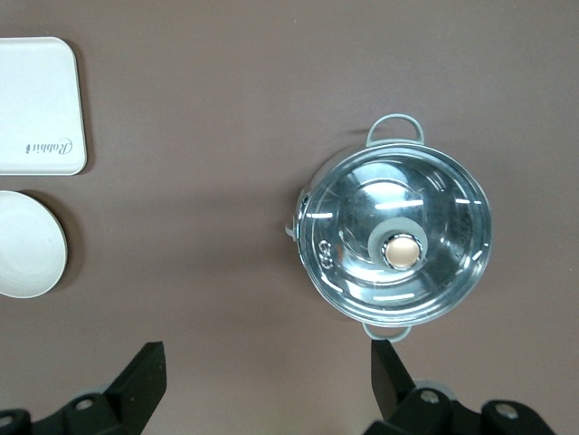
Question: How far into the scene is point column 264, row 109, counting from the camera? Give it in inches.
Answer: I'd estimate 21.8 inches.

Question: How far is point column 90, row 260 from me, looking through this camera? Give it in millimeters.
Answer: I'd estimate 637 millimeters.

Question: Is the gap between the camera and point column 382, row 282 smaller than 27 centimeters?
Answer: Nope

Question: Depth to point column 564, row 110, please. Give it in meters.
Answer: 0.513 meters, roughly.

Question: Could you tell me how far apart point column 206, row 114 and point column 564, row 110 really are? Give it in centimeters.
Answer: roughly 54.3 centimeters

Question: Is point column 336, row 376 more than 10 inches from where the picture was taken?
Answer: Yep

